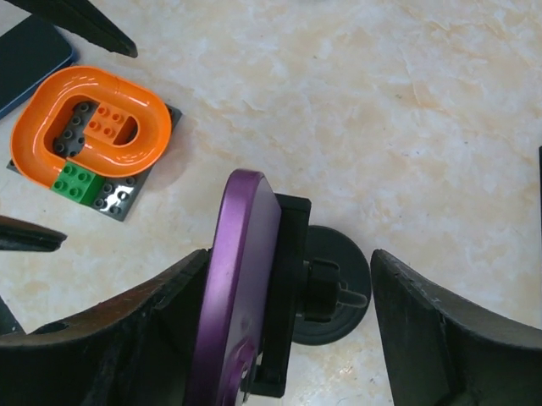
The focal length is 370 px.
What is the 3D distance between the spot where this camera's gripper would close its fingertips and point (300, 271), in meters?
0.007

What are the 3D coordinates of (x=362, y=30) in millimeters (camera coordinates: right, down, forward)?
(103, -193, 403)

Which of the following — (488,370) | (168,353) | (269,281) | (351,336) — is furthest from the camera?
(351,336)

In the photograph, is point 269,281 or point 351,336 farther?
point 351,336

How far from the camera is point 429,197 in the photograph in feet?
1.20

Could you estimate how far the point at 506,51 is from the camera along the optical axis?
0.39 meters

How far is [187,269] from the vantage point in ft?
0.39

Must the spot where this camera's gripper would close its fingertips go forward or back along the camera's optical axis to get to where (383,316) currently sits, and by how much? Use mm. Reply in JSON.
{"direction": "back", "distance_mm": 24}

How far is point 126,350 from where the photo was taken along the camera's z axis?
0.251 feet

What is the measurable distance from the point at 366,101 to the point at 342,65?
0.161 ft

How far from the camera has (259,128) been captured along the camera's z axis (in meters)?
0.39

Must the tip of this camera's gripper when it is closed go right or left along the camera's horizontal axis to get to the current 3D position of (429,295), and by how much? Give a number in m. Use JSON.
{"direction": "right", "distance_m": 0.032}

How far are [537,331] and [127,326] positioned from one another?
0.268ft

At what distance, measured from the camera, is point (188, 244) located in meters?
0.37

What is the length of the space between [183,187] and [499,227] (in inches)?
12.81

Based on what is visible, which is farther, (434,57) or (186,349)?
(434,57)

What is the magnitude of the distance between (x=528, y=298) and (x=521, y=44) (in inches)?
11.10

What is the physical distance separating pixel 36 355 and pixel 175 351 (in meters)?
0.06

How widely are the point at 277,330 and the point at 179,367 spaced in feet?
0.15

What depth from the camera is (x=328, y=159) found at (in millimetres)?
377

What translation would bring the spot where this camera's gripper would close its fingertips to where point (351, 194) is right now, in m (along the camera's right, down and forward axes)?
(0.074, -0.031, 0.221)

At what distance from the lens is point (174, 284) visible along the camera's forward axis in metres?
0.11

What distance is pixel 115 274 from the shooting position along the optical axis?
1.204ft

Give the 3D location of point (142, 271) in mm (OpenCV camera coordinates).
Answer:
(-124, 66, 366)

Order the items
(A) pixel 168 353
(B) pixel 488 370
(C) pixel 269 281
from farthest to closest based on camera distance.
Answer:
1. (C) pixel 269 281
2. (A) pixel 168 353
3. (B) pixel 488 370

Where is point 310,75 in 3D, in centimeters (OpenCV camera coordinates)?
(4.3, -13.8, 39.6)

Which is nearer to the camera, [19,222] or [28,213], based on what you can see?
[19,222]
